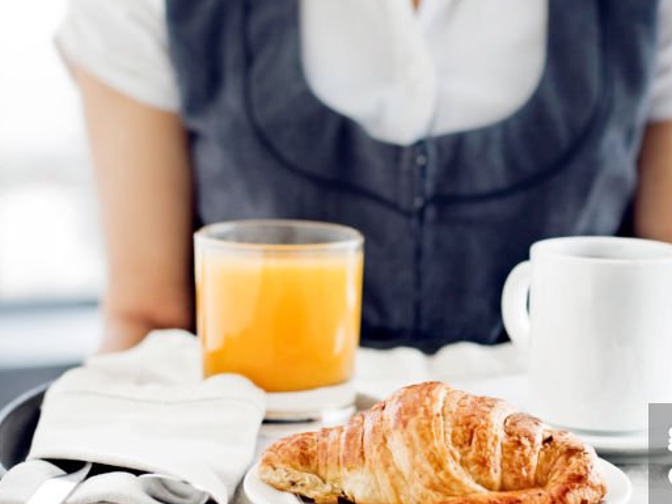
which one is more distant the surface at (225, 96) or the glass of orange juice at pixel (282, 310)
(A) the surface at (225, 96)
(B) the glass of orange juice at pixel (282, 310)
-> A
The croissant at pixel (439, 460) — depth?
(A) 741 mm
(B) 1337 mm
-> A
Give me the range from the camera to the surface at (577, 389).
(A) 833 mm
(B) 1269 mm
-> A
